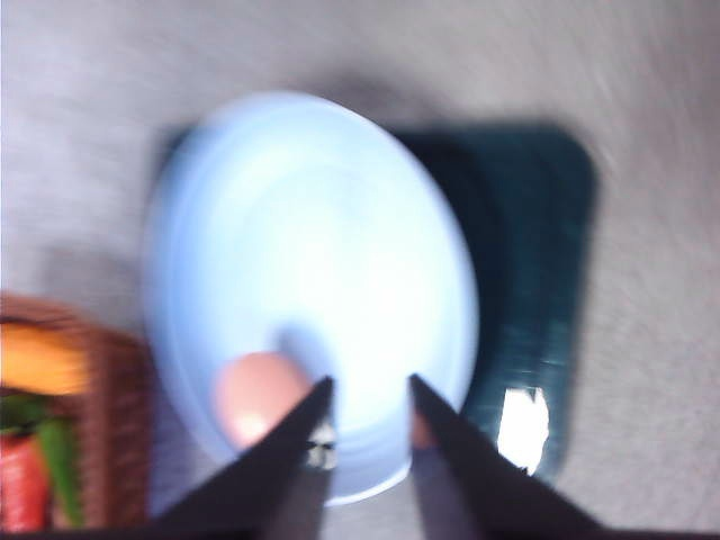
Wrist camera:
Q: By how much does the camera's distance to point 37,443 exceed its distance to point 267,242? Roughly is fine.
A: 7cm
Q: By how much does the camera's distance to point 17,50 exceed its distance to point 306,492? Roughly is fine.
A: 34cm
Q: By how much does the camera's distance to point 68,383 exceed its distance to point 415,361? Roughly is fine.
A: 10cm
